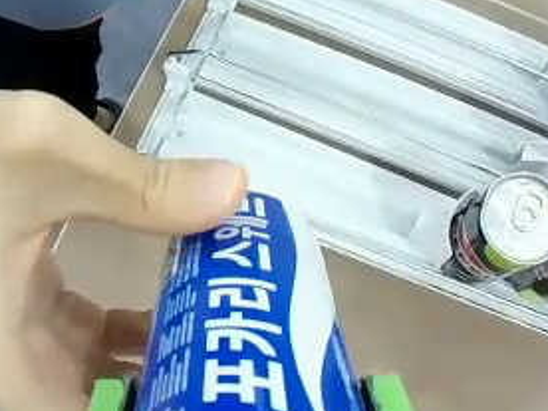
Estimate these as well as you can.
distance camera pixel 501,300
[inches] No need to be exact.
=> Around 17 inches
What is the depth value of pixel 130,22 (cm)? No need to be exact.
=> Around 150 centimeters
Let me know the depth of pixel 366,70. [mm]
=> Around 518 millimeters
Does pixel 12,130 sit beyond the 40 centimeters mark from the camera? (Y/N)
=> N
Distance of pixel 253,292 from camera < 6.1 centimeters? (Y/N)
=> N
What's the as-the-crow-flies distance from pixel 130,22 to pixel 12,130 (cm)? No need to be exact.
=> Around 139 centimeters
